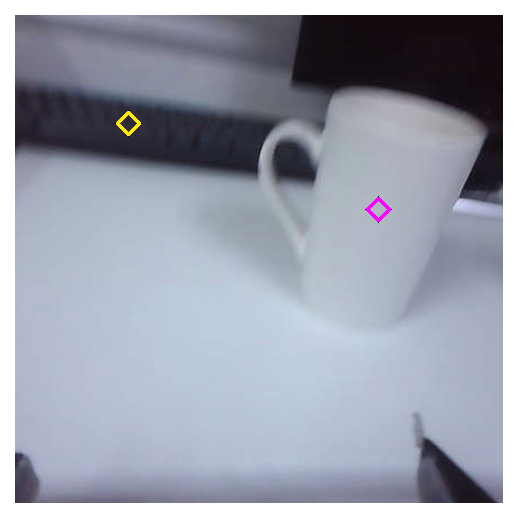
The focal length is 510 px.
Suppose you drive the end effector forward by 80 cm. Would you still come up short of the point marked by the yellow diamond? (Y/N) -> N
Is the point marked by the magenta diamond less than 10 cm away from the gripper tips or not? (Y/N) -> N
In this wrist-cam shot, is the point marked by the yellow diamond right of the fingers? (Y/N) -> N
